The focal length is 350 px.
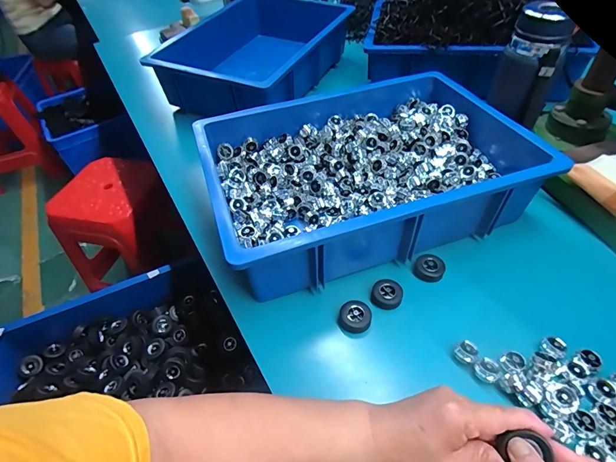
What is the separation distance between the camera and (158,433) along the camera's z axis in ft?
0.92

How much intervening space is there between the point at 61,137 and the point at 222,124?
71.63 inches

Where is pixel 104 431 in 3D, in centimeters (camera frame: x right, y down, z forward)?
(-14.7, 14.5, 25.5)

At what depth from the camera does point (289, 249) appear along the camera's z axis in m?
0.37

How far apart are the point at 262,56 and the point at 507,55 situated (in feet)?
2.86

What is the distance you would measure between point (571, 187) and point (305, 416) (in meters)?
0.50

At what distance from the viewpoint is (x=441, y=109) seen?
2.062ft

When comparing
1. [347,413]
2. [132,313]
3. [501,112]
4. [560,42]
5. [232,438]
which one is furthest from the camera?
[132,313]

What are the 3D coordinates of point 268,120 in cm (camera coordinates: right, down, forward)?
(-7.0, -19.6, 62.4)

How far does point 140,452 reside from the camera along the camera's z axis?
0.858 ft

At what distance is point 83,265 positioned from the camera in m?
1.25

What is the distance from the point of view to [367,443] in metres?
0.30

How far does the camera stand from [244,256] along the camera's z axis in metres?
0.36

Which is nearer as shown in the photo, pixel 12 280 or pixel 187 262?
pixel 187 262

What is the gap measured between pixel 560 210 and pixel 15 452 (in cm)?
66.2

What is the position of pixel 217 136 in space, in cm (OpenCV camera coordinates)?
(-15.3, -15.9, 59.4)

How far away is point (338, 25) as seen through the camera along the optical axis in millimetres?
907

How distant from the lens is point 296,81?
773 mm

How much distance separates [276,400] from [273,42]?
1.18 m

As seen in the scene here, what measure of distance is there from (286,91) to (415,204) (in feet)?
1.51

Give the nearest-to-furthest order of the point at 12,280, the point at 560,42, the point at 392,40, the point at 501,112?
1. the point at 560,42
2. the point at 501,112
3. the point at 392,40
4. the point at 12,280

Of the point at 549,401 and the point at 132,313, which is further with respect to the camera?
the point at 132,313
